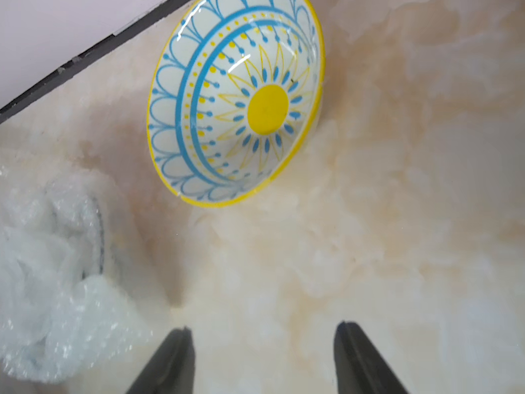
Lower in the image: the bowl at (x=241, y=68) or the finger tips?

The finger tips.

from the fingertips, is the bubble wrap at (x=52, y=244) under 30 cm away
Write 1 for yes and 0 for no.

1

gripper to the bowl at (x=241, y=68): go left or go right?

Left.

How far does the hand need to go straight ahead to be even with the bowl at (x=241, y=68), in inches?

6.6 in.

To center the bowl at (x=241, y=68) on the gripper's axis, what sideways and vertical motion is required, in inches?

Left 0.7 in, then up 1.4 in.

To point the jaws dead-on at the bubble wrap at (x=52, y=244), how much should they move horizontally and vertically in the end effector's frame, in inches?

Left 5.3 in, then down 2.0 in.

